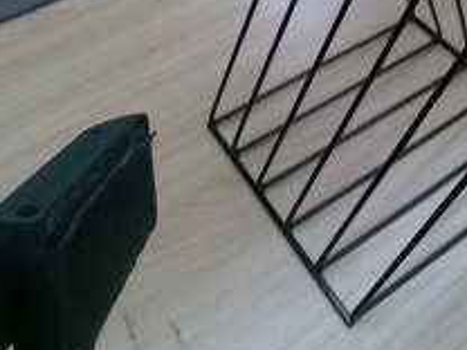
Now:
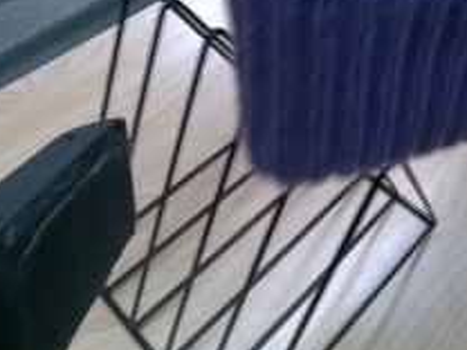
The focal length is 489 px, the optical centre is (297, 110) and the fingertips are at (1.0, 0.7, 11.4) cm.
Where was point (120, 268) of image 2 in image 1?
[253, 132]
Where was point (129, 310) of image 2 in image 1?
[256, 174]
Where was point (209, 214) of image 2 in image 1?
[361, 88]
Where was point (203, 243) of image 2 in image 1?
[349, 116]
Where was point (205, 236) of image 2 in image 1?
[352, 109]
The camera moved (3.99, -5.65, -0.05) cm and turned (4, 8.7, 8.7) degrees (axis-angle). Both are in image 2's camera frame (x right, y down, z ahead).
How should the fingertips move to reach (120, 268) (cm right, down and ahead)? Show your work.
Match in image 1: (253, 132)
Lens distortion: small
Without the rotation = (253, 132) rotated by (-4, -8.7, -8.7) degrees = (183, 180)
Disparity in y = 180 - 268 = -88 px
Pixels from centre = 180 - 110 = 70 px
Depth = (focal length * move down - pixels from centre * move ahead) / disparity = (489 * (-5.65) - 70 * (-0.05)) / (-88) = (-2762.85 - (-3.5)) / (-88) = -2759.35 / (-88) = 31.4 cm
Right of the camera = (x - centre x) * depth / focal length = (120 - 297) * 31.4 / 489 = -11.4 cm
Down from the camera = (y - centre y) * depth / focal length = (268 - 110) * 31.4 / 489 = 10.1 cm
From the fingertips = (right, down, depth) - fingertips = (-11.4, 10.1, 31.4) - (1.0, 0.7, 11.4) = (-12.4, 9.4, 20.0) cm
Between the fingers? no
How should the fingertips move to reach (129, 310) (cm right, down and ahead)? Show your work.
Match in image 1: (256, 174)
Lens distortion: small
Without the rotation = (256, 174) rotated by (-4, -8.7, -8.7) degrees = (192, 222)
Disparity in y = 222 - 310 = -88 px
Pixels from centre = 222 - 110 = 112 px
Depth = (focal length * move down - pixels from centre * move ahead) / disparity = (489 * (-5.65) - 112 * (-0.05)) / (-88) = (-2762.85 - (-5.6)) / (-88) = -2757.25 / (-88) = 31.3 cm
Right of the camera ~ -10.8 cm
Down from the camera ~ 12.9 cm
From the fingertips = (right, down, depth) - fingertips = (-10.8, 12.9, 31.3) - (1.0, 0.7, 11.4) = (-11.8, 12.2, 19.9) cm
Between the fingers? no
